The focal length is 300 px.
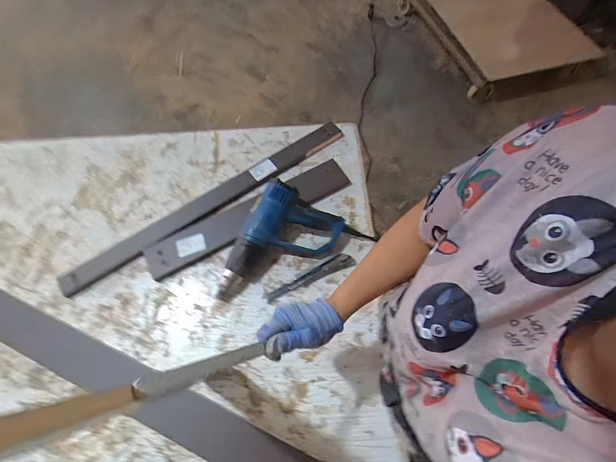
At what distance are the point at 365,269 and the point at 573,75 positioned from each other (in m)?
2.576

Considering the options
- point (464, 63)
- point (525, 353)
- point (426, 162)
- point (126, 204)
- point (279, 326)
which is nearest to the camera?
point (525, 353)

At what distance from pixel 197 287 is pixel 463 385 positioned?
1.805 feet

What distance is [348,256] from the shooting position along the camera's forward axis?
669 millimetres

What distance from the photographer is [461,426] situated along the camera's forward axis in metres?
0.230

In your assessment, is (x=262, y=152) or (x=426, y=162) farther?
(x=426, y=162)

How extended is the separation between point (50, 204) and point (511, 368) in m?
0.977

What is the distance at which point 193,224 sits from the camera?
70.3 centimetres

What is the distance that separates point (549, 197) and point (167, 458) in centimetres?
67.7

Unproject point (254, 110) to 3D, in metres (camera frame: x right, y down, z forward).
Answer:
(-0.330, -0.748, 1.867)

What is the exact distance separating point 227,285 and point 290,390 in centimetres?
23.9

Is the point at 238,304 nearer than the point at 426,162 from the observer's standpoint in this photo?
Yes

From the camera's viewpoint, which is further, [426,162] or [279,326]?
[426,162]

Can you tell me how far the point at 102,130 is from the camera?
1.681 m

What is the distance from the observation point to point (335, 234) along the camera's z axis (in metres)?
0.670

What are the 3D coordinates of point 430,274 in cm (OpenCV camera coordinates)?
(11.8, 4.2, 28.9)

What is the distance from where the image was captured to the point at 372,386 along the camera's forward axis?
1.866ft

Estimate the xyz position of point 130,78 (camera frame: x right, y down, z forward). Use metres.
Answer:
(-1.107, -0.946, 1.867)

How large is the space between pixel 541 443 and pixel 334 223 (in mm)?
516

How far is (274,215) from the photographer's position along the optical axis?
0.640 meters

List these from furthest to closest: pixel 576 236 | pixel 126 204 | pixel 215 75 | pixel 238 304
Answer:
pixel 215 75 → pixel 126 204 → pixel 238 304 → pixel 576 236

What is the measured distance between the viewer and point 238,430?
1.755 ft

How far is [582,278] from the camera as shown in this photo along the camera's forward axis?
0.619 feet
